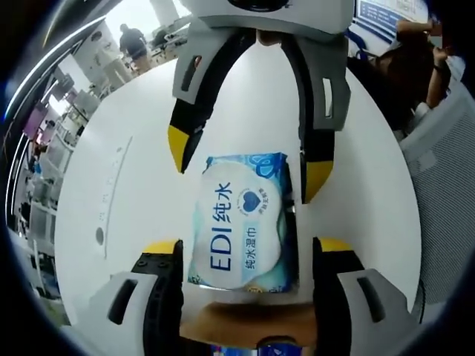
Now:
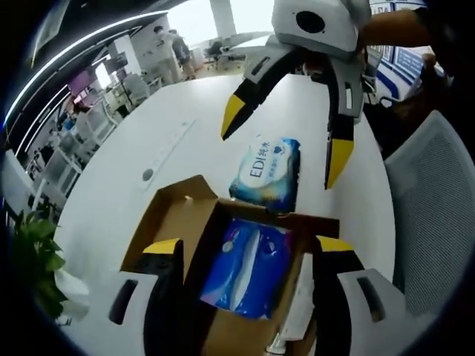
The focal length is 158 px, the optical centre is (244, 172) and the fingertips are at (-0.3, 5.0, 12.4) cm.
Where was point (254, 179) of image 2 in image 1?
[222, 276]
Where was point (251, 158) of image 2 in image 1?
[204, 229]
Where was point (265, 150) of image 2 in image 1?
[226, 207]
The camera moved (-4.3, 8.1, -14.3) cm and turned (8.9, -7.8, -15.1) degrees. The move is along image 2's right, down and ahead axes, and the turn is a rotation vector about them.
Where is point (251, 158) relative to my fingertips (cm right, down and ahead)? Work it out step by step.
Same point in image 1: (204, 229)
Lens distortion: small
With the camera's turn undone = (204, 229) rotated by (-8.9, 7.8, 15.1) degrees = (207, 246)
Parallax in y = 246 - 158 = 88 px
Pixels from centre = 246 - 172 = 74 px
Depth = (focal length * move down - pixels from centre * move ahead) / parallax = (158 * 8.1 - 74 * (-14.3)) / 88 = (1279.8 - (-1058.2)) / 88 = 2338 / 88 = 26.6 cm
Right of the camera = (x - centre x) * depth / focal length = (251 - 244) * 26.6 / 158 = 1.2 cm
Down from the camera = (y - centre y) * depth / focal length = (158 - 172) * 26.6 / 158 = -2.4 cm
From the fingertips = (right, down, depth) - fingertips = (1.2, -2.4, 26.6) - (-0.3, 5.0, 12.4) = (1.5, -7.4, 14.2) cm
Between the fingers? no
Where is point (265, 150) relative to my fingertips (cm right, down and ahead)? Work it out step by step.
Same point in image 1: (226, 207)
Lens distortion: small
With the camera's turn undone = (226, 207) rotated by (-8.9, 7.8, 15.1) degrees = (235, 230)
Parallax in y = 230 - 150 = 80 px
Pixels from centre = 230 - 172 = 58 px
Depth = (focal length * move down - pixels from centre * move ahead) / parallax = (158 * 8.1 - 58 * (-14.3)) / 80 = (1279.8 - (-829.4)) / 80 = 2109.2 / 80 = 26.4 cm
Right of the camera = (x - centre x) * depth / focal length = (265 - 244) * 26.4 / 158 = 3.5 cm
Down from the camera = (y - centre y) * depth / focal length = (150 - 172) * 26.4 / 158 = -3.7 cm
From the fingertips = (right, down, depth) - fingertips = (3.5, -3.7, 26.4) - (-0.3, 5.0, 12.4) = (3.8, -8.7, 14.0) cm
Between the fingers? no
